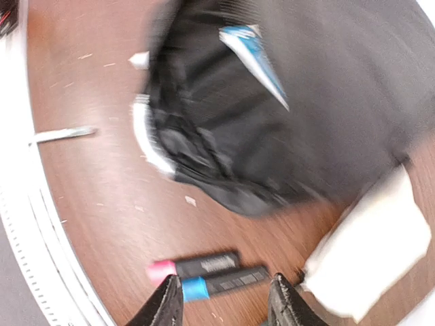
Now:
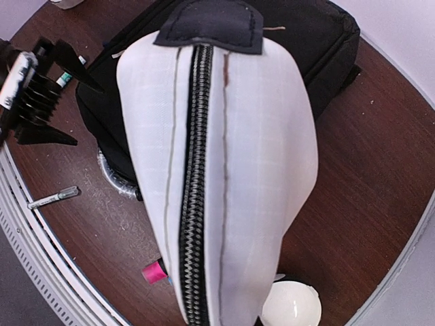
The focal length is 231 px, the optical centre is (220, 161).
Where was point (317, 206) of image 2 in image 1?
hidden
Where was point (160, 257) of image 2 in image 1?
[174, 258]
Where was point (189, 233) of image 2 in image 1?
moved
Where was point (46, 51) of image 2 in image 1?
moved
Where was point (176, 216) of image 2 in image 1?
moved
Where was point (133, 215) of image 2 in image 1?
[157, 197]
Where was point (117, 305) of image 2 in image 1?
[101, 292]
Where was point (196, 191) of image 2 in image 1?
moved
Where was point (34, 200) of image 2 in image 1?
[36, 132]
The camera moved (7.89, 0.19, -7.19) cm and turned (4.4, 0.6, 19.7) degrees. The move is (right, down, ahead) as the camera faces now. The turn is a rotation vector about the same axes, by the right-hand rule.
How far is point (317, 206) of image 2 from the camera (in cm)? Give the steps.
Same point in image 1: hidden, so can't triangulate
Estimated depth ≈ 32.4 cm
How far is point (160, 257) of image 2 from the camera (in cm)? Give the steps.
Same point in image 1: (174, 258)
Lens distortion: too large to triangulate
Estimated depth ≈ 31.9 cm
